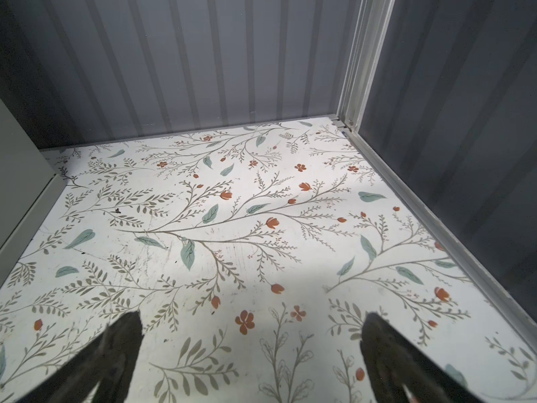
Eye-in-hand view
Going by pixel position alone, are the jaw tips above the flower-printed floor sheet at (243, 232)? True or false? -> False.
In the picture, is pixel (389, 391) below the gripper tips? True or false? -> True.
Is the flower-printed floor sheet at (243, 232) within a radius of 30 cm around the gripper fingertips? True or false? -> True.
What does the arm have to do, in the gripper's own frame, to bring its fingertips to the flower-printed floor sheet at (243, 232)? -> Left by 0.6 cm, down by 6.2 cm, forward by 15.0 cm.
